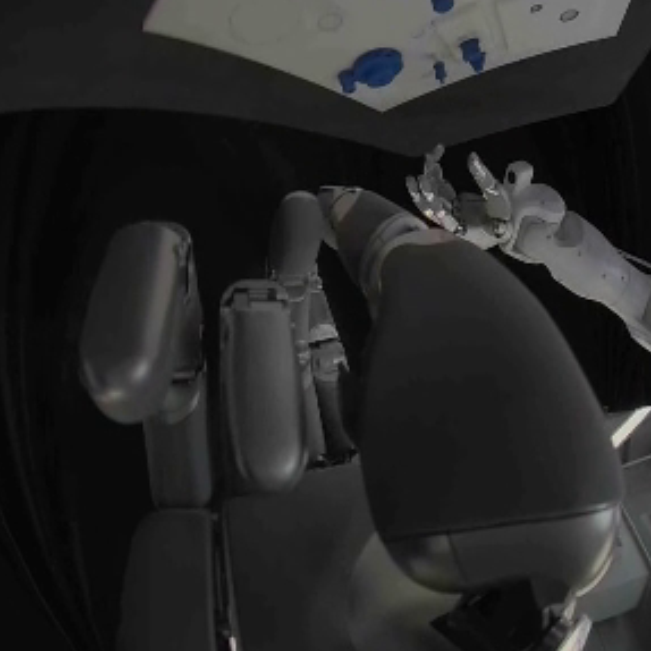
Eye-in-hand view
Input: Estimate the true distance between the spot at (622,203) and the spot at (139,60). Answer in cm.
Output: 180.5 cm.
Input: ok so the spot at (339,3) and the spot at (622,203), which one is further away from the camera in this shot
Output: The spot at (622,203).
Input: Measure the straight-line distance from the spot at (500,53) to the spot at (182,14). Answer in cm.
Output: 36.3 cm.
Input: Can you tell how much farther the camera is from the spot at (500,53) than from the spot at (139,60)? Answer in cm.
Output: 6.8 cm.
Input: distance from camera to the spot at (182,14)? Answer in cm.
Output: 17.4 cm.
Input: Can you tell how far the spot at (246,48) is from the camera? Answer in cm.
Output: 23.7 cm.
Input: i need the depth for the spot at (241,98)
Answer in cm.
Output: 33.7 cm.
